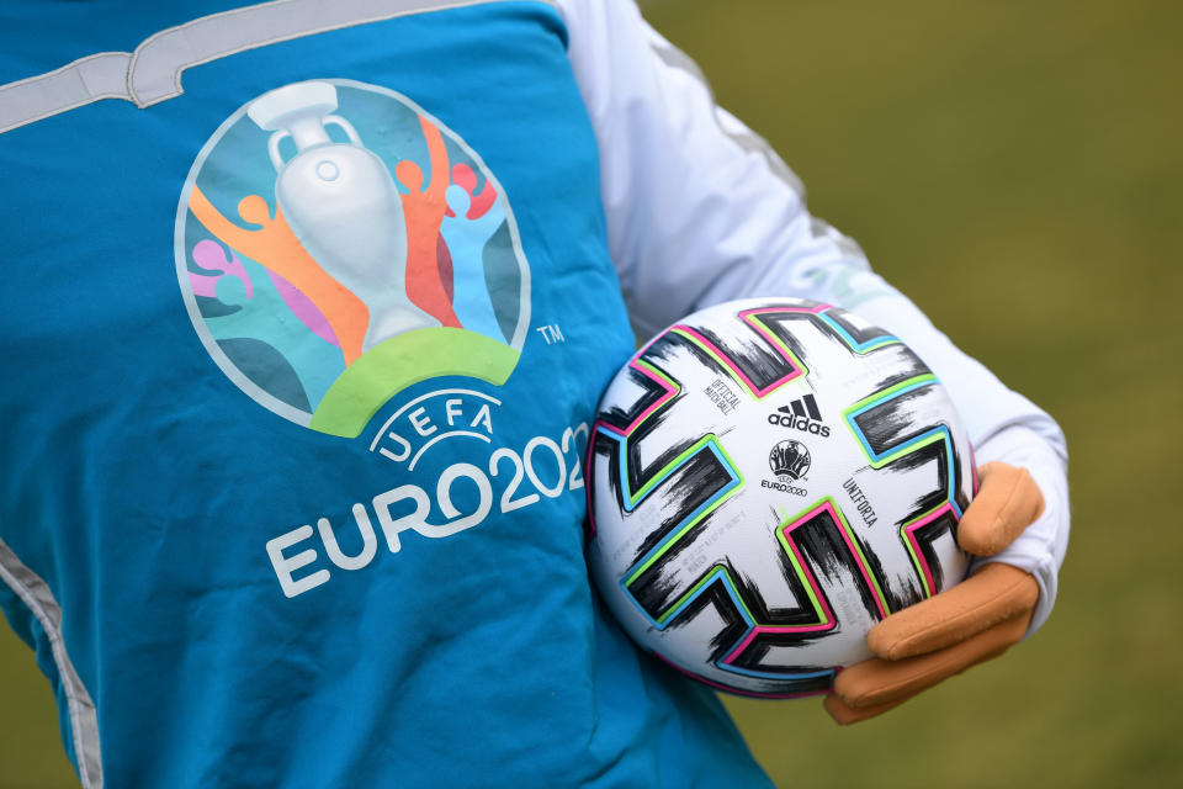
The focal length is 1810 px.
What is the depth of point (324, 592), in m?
0.914
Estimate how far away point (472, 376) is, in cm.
94.8
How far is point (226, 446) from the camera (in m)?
0.897
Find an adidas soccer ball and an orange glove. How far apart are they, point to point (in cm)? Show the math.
Adidas soccer ball: at (773, 494), depth: about 99.3 cm
Orange glove: at (953, 610), depth: about 101.4 cm
Gap across the image: about 12.2 cm
Depth gap = 101.4 - 99.3 = 2.1 cm
Straight-line distance = sqrt(gap across the image^2 + depth gap^2) = sqrt(12.2^2 + 2.1^2) = 12.4 cm
